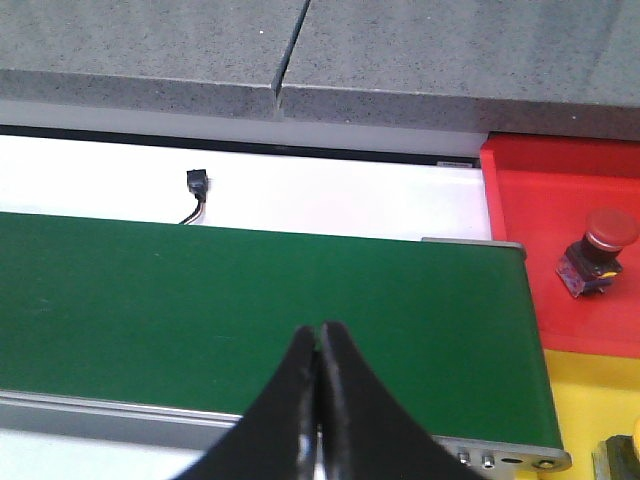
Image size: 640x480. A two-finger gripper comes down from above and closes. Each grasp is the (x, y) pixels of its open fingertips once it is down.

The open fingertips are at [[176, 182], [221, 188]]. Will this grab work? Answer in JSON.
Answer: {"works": true}

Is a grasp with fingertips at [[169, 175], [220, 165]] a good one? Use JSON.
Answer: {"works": false, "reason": "misses"}

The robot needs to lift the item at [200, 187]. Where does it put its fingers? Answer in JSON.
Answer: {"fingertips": [[172, 193], [225, 182]]}

